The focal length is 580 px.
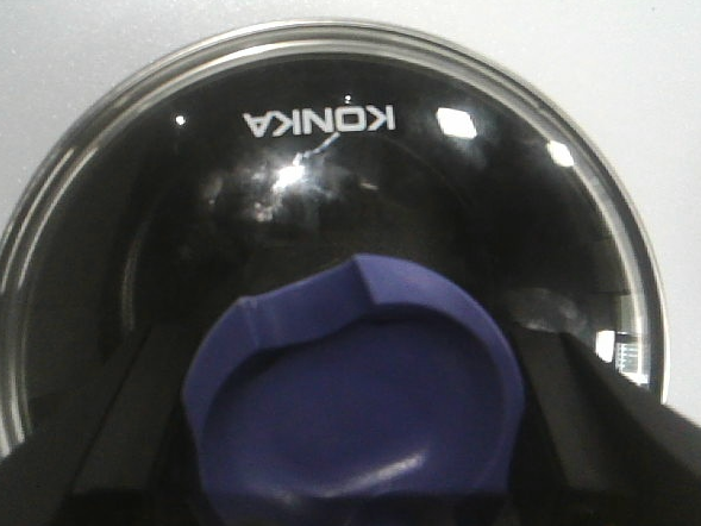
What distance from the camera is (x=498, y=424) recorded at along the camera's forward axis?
0.299 ft

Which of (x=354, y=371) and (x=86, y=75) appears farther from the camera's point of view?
(x=86, y=75)

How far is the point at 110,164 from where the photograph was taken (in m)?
0.144

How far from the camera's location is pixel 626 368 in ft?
0.505

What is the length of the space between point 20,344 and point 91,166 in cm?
4.6

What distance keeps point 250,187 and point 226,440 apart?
2.84 inches

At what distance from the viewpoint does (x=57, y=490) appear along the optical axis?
0.236 ft

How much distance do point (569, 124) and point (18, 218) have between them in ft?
0.464

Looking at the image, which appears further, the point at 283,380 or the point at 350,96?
the point at 350,96

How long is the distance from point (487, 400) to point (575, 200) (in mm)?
81

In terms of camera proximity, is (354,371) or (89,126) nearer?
(354,371)

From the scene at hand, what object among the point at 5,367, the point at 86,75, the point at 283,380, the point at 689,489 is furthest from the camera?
the point at 86,75

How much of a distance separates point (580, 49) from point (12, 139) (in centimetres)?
22.9

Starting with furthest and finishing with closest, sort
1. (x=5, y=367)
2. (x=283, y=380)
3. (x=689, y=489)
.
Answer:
1. (x=5, y=367)
2. (x=283, y=380)
3. (x=689, y=489)

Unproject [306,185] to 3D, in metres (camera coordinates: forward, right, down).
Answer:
(0.145, -0.011, -0.020)

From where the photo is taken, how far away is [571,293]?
0.154m

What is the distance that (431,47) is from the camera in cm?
15.4

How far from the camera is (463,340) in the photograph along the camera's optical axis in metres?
0.091

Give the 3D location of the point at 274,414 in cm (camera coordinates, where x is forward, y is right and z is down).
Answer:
(9.1, -1.2, 2.3)

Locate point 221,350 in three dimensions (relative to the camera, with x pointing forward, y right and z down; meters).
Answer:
(0.089, -0.019, 0.013)

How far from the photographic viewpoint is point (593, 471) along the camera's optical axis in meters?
0.080

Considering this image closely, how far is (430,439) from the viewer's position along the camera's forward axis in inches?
3.64

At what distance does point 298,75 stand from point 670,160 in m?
0.179
